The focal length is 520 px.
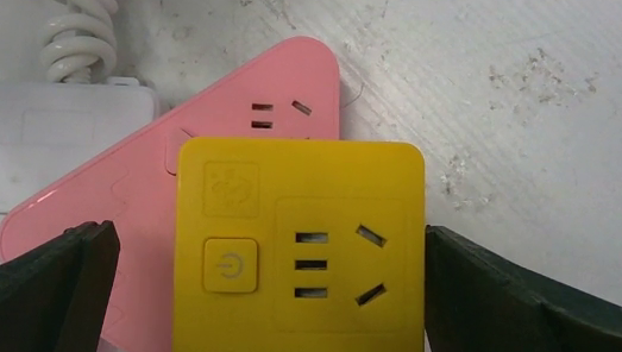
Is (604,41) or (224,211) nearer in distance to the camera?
(224,211)

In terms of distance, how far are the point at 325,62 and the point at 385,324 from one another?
101mm

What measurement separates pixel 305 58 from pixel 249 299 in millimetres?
99

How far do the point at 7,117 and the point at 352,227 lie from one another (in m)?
0.15

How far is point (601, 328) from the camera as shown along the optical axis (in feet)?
0.25

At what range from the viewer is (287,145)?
0.12m

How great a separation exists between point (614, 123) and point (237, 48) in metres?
0.15

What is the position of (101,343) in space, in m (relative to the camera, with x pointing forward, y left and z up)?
(0.196, 0.082, -0.065)

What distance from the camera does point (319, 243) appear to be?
0.12 metres

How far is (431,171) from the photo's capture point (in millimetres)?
208

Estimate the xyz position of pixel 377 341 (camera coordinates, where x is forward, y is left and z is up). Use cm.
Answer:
(12.0, -1.5, -3.8)

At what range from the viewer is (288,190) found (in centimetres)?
12.1

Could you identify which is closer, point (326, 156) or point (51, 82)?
point (326, 156)

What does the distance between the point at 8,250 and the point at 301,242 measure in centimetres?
10.4

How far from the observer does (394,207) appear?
0.405 ft

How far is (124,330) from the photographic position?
0.544 ft

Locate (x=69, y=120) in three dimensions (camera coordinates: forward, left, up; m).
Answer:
(0.197, 0.096, 0.022)

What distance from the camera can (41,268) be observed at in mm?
101

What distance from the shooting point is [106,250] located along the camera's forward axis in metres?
0.14

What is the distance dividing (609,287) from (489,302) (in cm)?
11.8

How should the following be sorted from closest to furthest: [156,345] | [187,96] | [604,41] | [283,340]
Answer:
1. [283,340]
2. [156,345]
3. [604,41]
4. [187,96]

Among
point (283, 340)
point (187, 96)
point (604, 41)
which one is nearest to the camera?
point (283, 340)

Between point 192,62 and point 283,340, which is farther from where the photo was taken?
point 192,62
